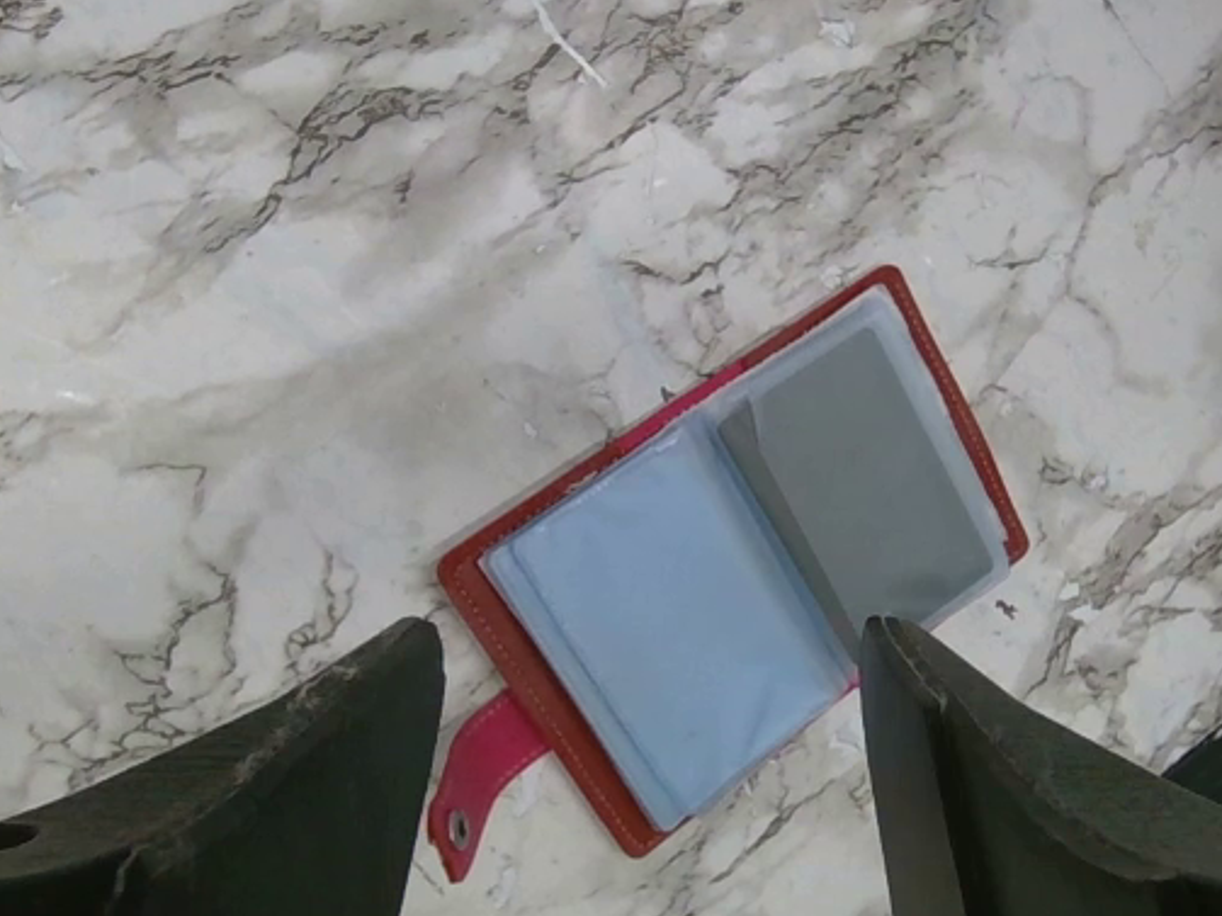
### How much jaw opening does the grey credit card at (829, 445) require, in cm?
5.3 cm.

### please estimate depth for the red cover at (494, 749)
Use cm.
27.9 cm.

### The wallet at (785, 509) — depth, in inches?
11.6 in.

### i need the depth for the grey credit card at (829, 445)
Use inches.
11.7 in.

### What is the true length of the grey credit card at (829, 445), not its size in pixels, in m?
0.085 m.

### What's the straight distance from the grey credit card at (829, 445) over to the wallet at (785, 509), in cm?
2.2 cm.

